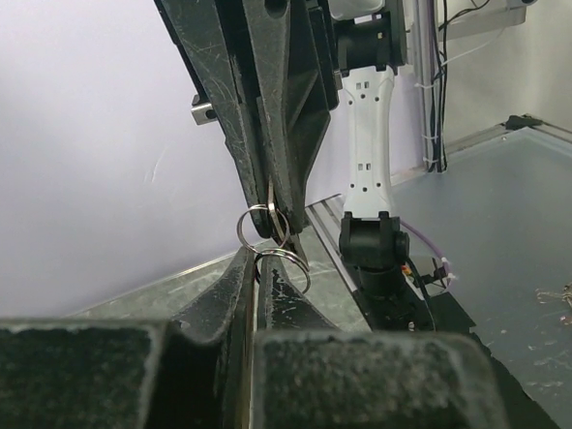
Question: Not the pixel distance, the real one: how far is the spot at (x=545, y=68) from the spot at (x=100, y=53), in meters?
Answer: 0.884m

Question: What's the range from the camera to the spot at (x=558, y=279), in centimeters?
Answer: 52.2cm

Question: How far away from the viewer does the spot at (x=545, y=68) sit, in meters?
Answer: 0.818m

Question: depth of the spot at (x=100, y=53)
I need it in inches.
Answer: 23.2in

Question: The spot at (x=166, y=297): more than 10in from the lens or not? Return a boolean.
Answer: true

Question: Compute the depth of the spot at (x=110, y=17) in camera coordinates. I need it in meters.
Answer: 0.569m

